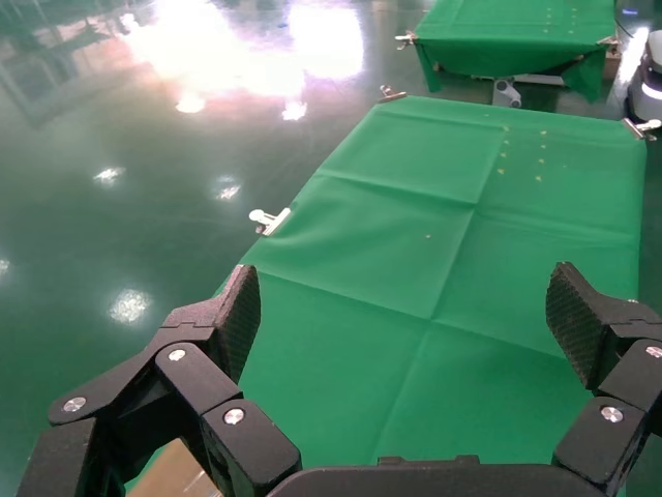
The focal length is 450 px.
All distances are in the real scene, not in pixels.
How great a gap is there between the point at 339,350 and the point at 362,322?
0.054 metres

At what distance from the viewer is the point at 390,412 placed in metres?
0.543

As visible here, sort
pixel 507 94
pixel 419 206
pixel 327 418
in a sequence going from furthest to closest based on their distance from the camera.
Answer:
pixel 507 94 → pixel 419 206 → pixel 327 418

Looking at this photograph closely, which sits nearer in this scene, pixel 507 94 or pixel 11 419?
pixel 11 419

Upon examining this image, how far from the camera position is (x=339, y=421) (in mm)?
541

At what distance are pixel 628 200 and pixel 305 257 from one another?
1.920 feet

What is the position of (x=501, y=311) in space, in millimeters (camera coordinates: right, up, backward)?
(247, -91, -632)

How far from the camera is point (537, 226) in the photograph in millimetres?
742

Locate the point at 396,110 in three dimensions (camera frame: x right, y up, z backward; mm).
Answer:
(159, 331, -1071)

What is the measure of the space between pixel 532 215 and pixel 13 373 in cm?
87.4

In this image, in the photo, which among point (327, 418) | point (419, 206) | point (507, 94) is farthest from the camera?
point (507, 94)

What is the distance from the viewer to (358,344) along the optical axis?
613mm

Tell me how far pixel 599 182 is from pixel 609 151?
0.116 meters

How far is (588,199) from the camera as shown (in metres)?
0.774

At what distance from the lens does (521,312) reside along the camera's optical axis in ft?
2.059

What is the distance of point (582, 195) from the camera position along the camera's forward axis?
784 millimetres

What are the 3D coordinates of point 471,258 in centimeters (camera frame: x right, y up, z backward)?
(22.7, -1.6, -71.1)

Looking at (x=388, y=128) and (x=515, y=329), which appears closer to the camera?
(x=515, y=329)

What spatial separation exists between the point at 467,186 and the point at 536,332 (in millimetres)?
334

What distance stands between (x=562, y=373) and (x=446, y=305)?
0.586 feet

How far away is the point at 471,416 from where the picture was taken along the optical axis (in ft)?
1.738

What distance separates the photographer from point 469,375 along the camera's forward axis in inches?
22.31

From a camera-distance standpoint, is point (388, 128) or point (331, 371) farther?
point (388, 128)
